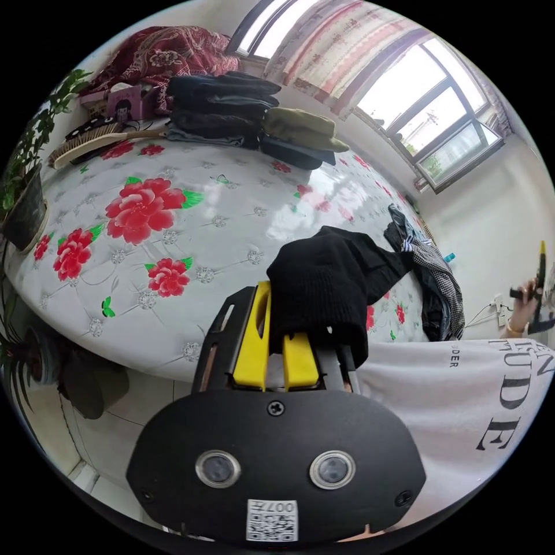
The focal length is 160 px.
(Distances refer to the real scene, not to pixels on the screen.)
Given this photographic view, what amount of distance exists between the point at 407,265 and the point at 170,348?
1.090 meters

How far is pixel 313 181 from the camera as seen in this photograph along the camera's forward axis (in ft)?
2.181

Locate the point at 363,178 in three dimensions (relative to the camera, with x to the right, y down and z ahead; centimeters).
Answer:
(69.7, -84.4, 107.8)

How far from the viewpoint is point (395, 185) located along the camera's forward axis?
1783 mm

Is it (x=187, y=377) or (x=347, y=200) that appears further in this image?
(x=347, y=200)

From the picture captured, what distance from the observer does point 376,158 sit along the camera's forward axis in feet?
4.982

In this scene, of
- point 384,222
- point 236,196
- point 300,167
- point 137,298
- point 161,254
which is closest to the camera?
point 137,298

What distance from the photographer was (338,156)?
3.401 ft

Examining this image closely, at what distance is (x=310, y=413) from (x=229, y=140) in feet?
2.629

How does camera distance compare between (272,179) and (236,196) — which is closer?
(236,196)

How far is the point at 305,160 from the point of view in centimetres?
62.2

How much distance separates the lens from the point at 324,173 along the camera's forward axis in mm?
759

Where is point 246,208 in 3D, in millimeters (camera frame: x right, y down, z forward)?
(-95, -211, 437)

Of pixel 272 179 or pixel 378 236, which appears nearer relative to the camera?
pixel 272 179

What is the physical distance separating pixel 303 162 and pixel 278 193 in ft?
0.962

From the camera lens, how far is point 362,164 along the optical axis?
130.6cm

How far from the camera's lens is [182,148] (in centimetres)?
41.3

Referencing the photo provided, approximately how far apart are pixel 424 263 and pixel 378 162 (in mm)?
1681

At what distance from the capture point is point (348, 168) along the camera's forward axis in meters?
1.009

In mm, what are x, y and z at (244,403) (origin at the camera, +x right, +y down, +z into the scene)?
(-13, 43, 47)

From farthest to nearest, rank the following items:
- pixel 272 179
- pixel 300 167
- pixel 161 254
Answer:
1. pixel 300 167
2. pixel 272 179
3. pixel 161 254

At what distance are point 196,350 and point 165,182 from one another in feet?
1.481

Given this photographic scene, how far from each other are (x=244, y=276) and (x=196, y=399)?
32.7cm
